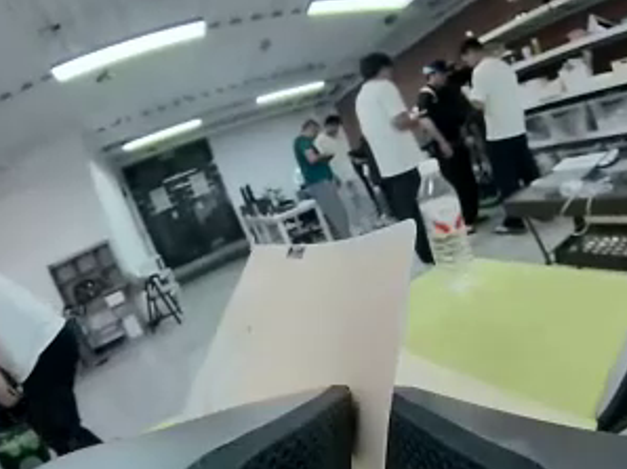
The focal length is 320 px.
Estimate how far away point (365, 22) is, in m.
4.098
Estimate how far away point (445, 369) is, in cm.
37.5
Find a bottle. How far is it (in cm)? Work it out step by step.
Pixel: (449, 234)
Opposite edges: (427, 161), (458, 271)
Apparent size = sqrt((458 - 427)^2 + (271 - 161)^2) = 114 px
Real size ≈ 19.2 cm
Distance = focal length * real size / apparent size = 320 * 19.2 / 114 = 53.9 cm
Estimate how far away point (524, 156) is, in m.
2.450
